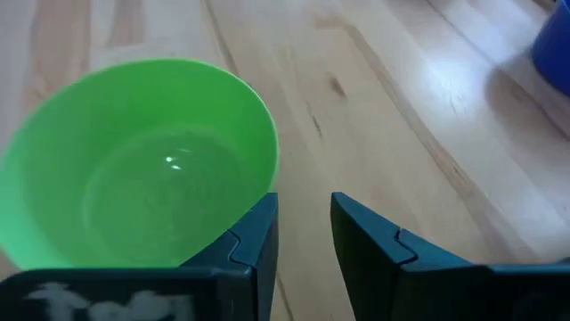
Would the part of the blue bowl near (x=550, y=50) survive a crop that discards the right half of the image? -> no
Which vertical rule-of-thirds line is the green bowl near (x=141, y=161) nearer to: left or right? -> left
